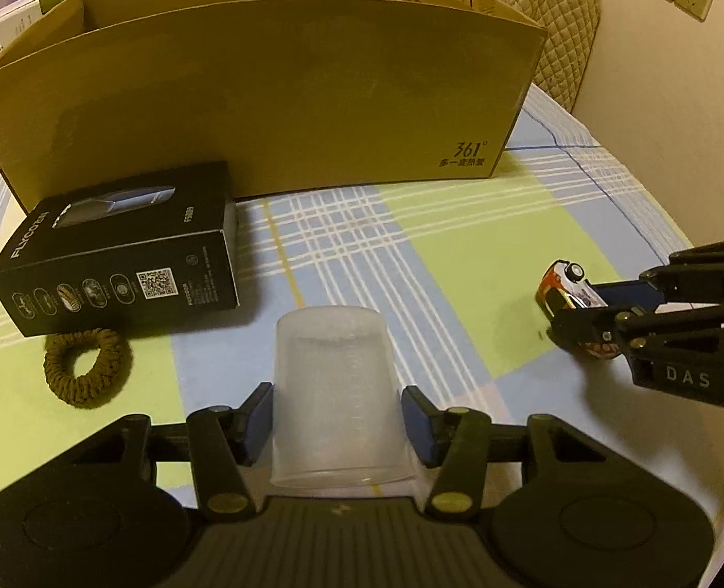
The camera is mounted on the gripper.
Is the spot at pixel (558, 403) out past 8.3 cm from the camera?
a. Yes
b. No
a.
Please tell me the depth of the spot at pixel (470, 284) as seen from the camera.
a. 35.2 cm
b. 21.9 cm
b.
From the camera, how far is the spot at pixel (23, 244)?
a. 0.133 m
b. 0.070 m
a.
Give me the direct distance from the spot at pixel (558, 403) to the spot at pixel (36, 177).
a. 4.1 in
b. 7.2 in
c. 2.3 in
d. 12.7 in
d.
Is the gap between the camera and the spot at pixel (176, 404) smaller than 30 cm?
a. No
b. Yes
b.
